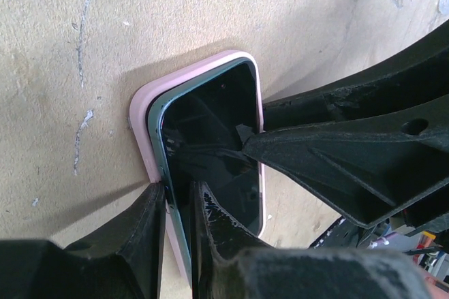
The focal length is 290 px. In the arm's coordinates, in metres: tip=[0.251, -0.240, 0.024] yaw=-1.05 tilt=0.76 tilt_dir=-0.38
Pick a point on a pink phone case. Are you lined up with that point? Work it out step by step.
Pink phone case: at (151, 90)
Spot straight below the gripper: (179, 187)
Error right in the image ≈ -0.008 m
Error up in the image ≈ 0.050 m
Image right, in the arm's axes = (cos(yaw), sin(yaw)) = (cos(-1.05), sin(-1.05)) = (0.498, -0.867)
Image up, in the arm's axes = (-sin(yaw), cos(yaw)) = (0.867, 0.498)
Move = error right × image right + error up × image up = -0.008 × (0.498, -0.867) + 0.050 × (0.867, 0.498) = (0.039, 0.032) m
Goal = tip + move = (0.251, -0.240) + (0.039, 0.032) = (0.290, -0.208) m
Distance to move = √(0.039² + 0.032²) = 0.050 m
Lined up (within 0.02 m)? 0.050 ≥ 0.02, so no
